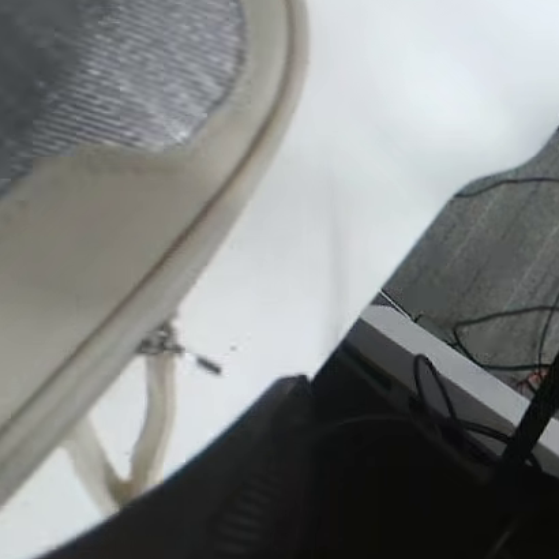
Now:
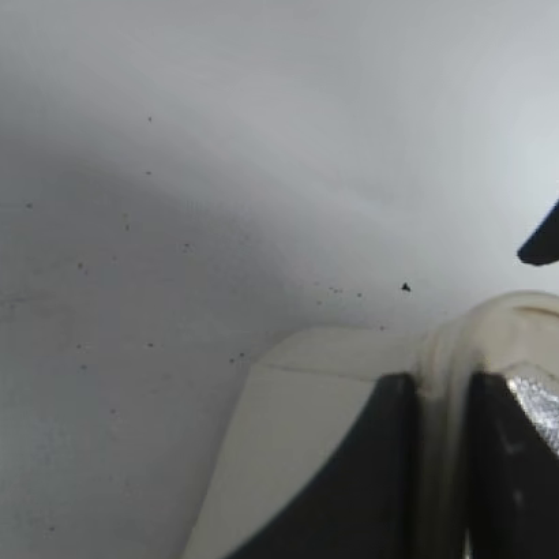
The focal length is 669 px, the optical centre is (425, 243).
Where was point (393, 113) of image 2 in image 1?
out of view
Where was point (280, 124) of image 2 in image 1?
out of view
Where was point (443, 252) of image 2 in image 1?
out of view
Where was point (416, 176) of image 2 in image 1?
out of view
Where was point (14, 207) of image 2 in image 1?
out of view
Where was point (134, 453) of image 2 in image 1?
out of view
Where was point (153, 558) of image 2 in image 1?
out of view
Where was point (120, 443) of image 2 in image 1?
out of view
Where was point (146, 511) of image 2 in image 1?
out of view
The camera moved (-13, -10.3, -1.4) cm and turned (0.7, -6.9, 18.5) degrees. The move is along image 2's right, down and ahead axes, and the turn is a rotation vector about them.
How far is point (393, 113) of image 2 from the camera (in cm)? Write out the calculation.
Match in image 1: out of view, so can't triangulate
Depth by eye ≈ 28.4 cm
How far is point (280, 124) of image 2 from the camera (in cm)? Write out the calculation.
Match in image 1: out of view, so can't triangulate
Depth by eye ≈ 26.4 cm
